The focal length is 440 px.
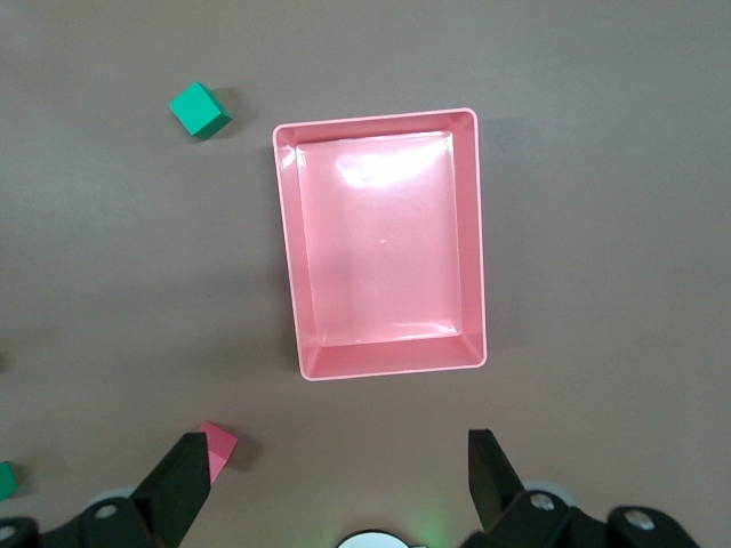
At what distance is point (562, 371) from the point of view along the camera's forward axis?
26.49 inches

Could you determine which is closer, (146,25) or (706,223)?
(146,25)

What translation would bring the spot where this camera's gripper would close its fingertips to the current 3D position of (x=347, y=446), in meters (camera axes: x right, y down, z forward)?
(-0.022, 0.212, 0.536)

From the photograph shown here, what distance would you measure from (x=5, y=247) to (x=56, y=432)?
0.982 feet

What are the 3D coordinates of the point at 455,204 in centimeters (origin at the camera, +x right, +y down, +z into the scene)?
(12.3, -10.0, 62.4)

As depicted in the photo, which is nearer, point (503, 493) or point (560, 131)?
point (503, 493)

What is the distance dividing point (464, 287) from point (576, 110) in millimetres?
286

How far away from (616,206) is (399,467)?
514 millimetres

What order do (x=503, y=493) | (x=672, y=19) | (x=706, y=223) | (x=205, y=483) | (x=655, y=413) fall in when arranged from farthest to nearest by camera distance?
(x=655, y=413) → (x=706, y=223) → (x=672, y=19) → (x=205, y=483) → (x=503, y=493)

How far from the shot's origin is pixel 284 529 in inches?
28.71

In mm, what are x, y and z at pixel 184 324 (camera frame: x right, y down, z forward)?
(-277, 74, 663)

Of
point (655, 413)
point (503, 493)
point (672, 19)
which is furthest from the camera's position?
point (655, 413)

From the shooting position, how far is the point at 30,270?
2.125ft

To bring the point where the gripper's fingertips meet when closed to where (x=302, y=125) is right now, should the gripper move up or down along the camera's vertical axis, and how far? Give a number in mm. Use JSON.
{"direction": "up", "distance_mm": 239}

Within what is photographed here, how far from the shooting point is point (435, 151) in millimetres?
611

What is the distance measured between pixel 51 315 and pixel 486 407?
2.220 feet

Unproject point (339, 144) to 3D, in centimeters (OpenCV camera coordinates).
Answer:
(-3.9, -18.2, 61.1)

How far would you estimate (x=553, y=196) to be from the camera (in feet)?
2.045

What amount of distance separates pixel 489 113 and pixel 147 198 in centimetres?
49.4

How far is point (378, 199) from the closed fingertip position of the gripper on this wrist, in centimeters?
49.1

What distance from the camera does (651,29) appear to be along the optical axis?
58.1 cm

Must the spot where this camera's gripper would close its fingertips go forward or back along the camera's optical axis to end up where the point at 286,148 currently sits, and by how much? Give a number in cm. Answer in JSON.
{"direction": "forward", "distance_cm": 41.0}

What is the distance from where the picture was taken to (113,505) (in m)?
0.105

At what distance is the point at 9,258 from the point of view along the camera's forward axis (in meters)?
0.644

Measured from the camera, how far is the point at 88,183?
2.046 ft

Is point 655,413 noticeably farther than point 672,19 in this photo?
Yes

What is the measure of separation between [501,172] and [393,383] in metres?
0.348
